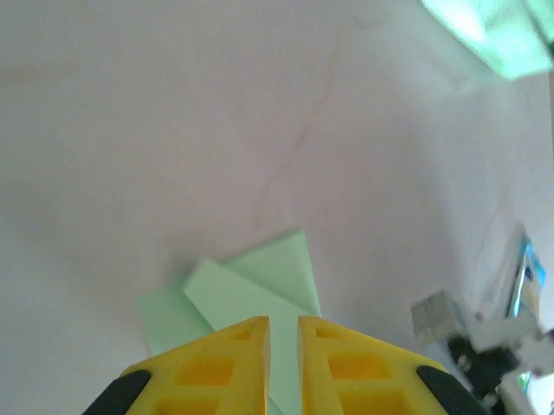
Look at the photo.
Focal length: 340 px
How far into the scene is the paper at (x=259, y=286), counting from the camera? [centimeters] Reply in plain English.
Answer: The paper at (x=259, y=286) has a depth from the camera of 18.2 centimetres.
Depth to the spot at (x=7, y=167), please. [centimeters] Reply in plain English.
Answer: In camera coordinates, the spot at (x=7, y=167) has a depth of 11.7 centimetres.
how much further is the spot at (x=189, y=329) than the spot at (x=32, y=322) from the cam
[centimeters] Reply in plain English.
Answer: Along the viewing axis, the spot at (x=189, y=329) lies beyond the spot at (x=32, y=322) by 3.6 centimetres.
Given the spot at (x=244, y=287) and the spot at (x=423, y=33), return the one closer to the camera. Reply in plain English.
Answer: Comparing the spot at (x=244, y=287) with the spot at (x=423, y=33), the nearer to the camera is the spot at (x=244, y=287).
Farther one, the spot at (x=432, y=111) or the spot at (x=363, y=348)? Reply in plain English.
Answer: Of the spot at (x=432, y=111) and the spot at (x=363, y=348), the one with the larger depth is the spot at (x=432, y=111).
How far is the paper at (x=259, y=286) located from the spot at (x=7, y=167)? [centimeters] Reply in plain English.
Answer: The vector from the paper at (x=259, y=286) to the spot at (x=7, y=167) has a length of 12.1 centimetres.
